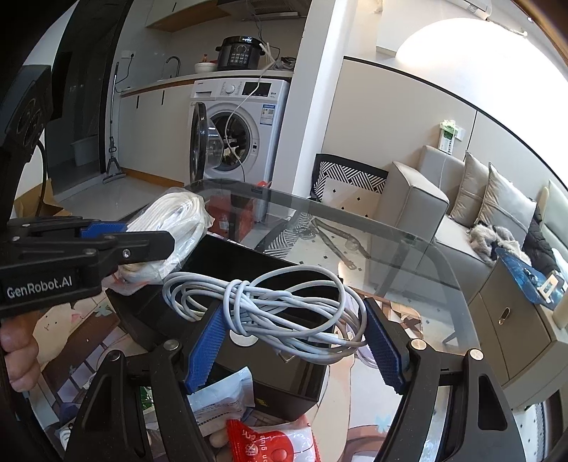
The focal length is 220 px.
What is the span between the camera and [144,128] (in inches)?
51.63

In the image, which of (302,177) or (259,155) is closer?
(259,155)

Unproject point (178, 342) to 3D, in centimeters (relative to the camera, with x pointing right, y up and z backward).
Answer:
(-4.7, -3.9, -7.2)

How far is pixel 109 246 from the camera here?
7.8 centimetres

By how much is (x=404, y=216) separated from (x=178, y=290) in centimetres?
86.0

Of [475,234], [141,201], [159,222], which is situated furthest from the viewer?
[141,201]

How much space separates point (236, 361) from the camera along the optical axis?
179 mm

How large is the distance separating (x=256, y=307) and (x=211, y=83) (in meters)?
1.333

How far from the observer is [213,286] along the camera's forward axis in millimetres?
110

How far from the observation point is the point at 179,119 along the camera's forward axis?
1190 millimetres

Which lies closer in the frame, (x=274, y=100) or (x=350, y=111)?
(x=274, y=100)

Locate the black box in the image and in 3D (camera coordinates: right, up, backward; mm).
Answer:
(249,355), at (-44, -105, -187)

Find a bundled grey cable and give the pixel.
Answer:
(270, 309)

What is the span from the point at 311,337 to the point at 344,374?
0.437ft

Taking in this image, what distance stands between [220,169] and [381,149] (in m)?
1.081

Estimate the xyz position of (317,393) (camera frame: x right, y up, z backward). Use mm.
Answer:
(13, -85, -105)

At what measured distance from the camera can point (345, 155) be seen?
4.786ft

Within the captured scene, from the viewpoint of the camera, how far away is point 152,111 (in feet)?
3.960

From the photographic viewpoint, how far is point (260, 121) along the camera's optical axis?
38.30 inches
